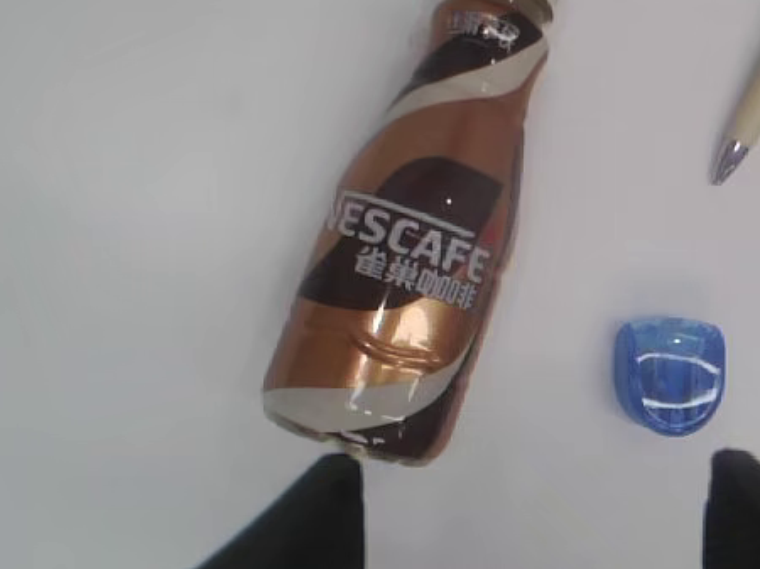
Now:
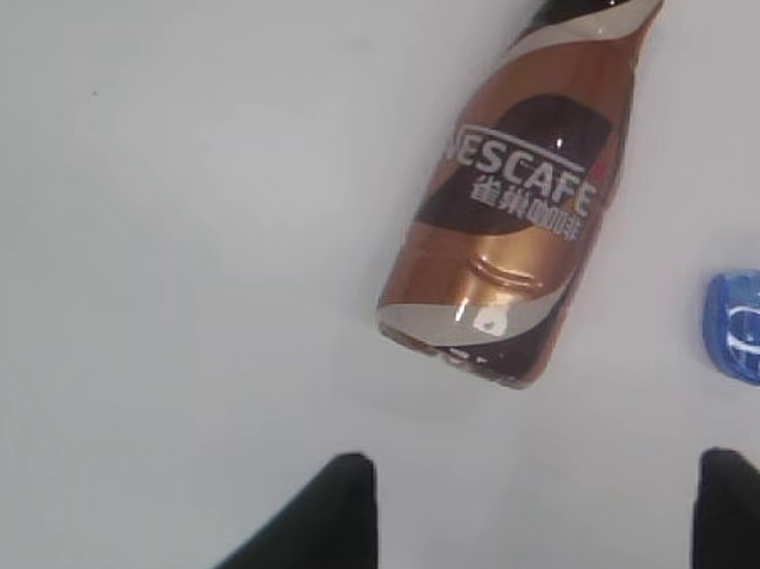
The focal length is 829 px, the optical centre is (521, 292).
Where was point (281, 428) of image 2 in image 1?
[170, 521]
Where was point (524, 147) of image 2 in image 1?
[409, 215]
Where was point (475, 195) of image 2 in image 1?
[359, 267]
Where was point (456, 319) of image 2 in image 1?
[348, 403]
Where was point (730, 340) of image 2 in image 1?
[641, 391]
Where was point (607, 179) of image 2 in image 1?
[500, 242]
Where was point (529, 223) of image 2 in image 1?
[419, 295]
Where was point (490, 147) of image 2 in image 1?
[372, 216]
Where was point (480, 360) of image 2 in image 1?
[377, 441]
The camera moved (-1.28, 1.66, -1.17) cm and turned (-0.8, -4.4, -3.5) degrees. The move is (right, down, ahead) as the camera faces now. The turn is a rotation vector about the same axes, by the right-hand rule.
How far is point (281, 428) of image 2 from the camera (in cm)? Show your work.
Same point in image 1: (170, 521)
Lens distortion: small
Corrected for the turn = (170, 521) rotated by (0.8, 4.4, 3.5) degrees = (232, 483)
Shift in y = 483 - 428 = 55 px
Pixels from centre = 483 - 292 = 191 px
Depth = (focal length × move down - pixels from centre × move ahead) / shift = (829 × 1.66 - 191 × (-1.17)) / 55 = (1376.14 - (-223.47)) / 55 = 1599.61 / 55 = 29.1 cm
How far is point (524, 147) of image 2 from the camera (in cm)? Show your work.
Same point in image 1: (409, 215)
Lens distortion: small
Corrected for the turn = (409, 215) rotated by (0.8, 4.4, 3.5) degrees = (478, 199)
Shift in y = 199 - 147 = 52 px
Pixels from centre = 199 - 292 = -93 px
Depth = (focal length × move down - pixels from centre × move ahead) / shift = (829 × 1.66 - (-93) × (-1.17)) / 52 = (1376.14 - 108.81) / 52 = 1267.33 / 52 = 24.4 cm
